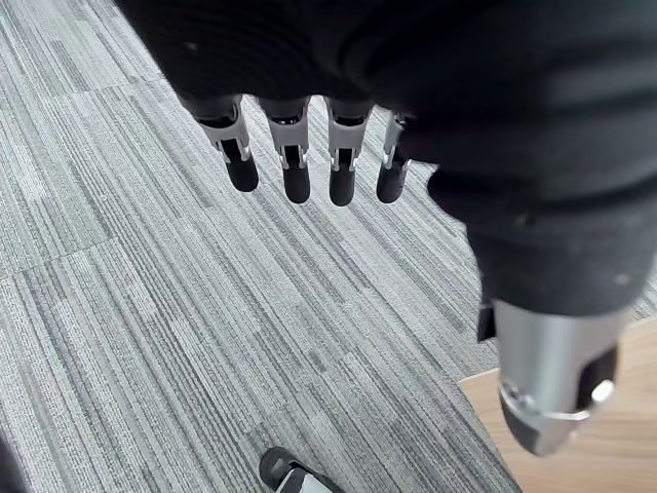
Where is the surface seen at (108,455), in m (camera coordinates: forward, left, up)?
(0.458, 0.339, -0.296)

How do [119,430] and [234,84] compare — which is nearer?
[234,84]

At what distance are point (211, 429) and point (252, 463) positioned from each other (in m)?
0.084

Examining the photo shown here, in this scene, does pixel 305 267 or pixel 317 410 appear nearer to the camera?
pixel 317 410

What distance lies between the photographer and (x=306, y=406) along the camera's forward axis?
0.565 m

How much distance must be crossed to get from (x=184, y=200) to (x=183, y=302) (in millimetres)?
250

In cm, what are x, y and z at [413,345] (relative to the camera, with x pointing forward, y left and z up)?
(68.1, -16.5, -19.7)

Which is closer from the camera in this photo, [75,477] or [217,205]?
[75,477]

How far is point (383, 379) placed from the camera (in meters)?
0.626

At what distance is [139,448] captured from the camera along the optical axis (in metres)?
0.472

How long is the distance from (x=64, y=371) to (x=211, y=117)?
607 mm

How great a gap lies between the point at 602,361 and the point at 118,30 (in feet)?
4.485

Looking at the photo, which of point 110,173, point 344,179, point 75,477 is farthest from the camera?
point 110,173

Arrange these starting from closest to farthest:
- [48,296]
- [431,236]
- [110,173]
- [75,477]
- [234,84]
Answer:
[234,84] → [75,477] → [48,296] → [110,173] → [431,236]

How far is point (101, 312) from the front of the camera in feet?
1.809

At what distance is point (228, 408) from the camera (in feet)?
1.741

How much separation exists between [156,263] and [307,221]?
343 millimetres

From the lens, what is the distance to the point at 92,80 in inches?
32.51

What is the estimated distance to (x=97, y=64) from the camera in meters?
0.862

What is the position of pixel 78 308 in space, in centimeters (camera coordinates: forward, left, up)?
(54.5, 45.4, -9.3)

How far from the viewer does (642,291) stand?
61 mm

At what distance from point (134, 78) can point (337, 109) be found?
40.89 inches

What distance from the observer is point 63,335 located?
51.9 centimetres
